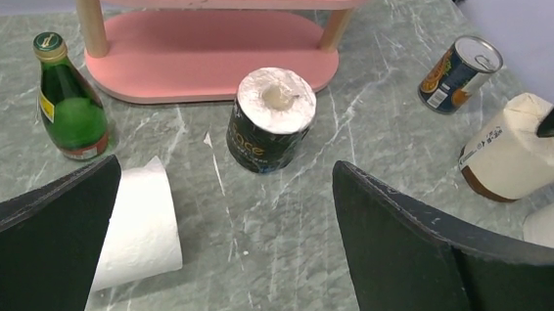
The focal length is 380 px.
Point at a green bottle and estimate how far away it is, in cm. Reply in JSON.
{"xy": [69, 106], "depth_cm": 40.7}
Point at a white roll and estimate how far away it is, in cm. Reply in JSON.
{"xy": [141, 249], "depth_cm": 35.1}
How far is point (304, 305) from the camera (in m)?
0.431
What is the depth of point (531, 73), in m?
0.732
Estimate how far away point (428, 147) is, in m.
0.588
